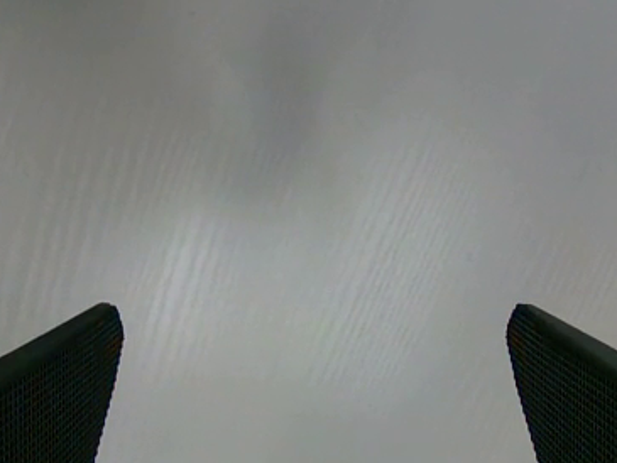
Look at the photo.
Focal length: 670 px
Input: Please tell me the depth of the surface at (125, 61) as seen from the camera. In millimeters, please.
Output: About 239 millimeters.
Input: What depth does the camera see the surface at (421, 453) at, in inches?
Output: 12.3 inches from the camera.
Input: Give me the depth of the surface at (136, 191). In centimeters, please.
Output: That's 25.2 centimeters.
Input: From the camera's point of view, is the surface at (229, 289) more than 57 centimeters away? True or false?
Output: False.
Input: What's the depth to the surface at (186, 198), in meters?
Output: Depth: 0.257 meters.
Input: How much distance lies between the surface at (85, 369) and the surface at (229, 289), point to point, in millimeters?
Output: About 140 millimeters apart.
